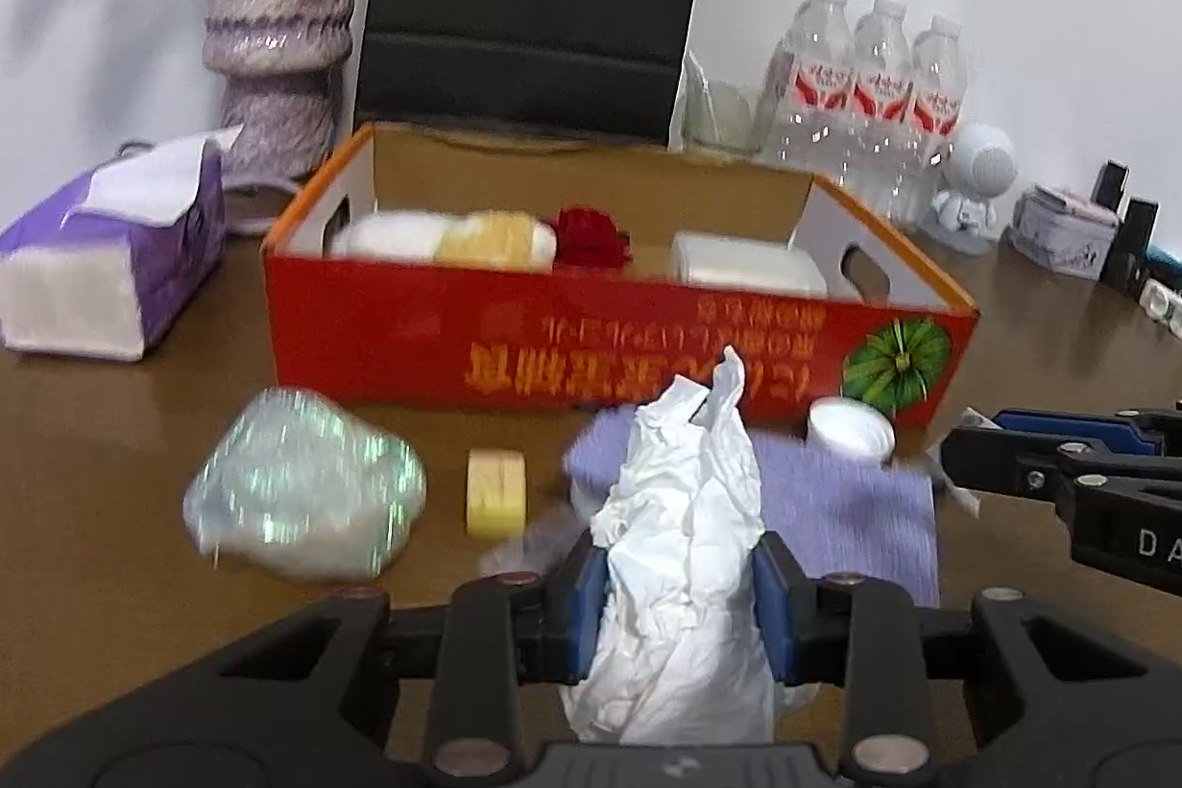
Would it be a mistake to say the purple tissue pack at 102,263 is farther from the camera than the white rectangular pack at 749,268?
Yes.
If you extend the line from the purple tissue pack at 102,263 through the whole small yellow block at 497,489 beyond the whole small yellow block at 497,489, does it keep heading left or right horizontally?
Right.
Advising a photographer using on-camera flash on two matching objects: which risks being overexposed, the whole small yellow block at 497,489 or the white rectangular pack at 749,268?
The whole small yellow block.
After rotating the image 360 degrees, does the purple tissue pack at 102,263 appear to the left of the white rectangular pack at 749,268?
Yes.
